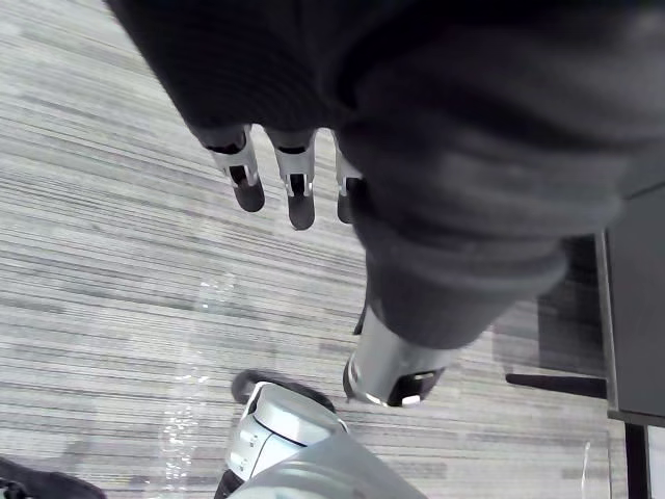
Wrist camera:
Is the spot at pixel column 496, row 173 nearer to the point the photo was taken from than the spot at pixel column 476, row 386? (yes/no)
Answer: Yes
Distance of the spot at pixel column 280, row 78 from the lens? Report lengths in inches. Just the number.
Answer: 2.9
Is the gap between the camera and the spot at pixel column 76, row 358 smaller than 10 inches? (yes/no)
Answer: No
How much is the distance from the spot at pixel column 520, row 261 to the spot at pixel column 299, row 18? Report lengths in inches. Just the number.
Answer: 2.7
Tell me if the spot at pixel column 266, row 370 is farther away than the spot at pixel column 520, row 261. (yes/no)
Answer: Yes
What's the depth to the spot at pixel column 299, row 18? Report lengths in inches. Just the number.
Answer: 2.3
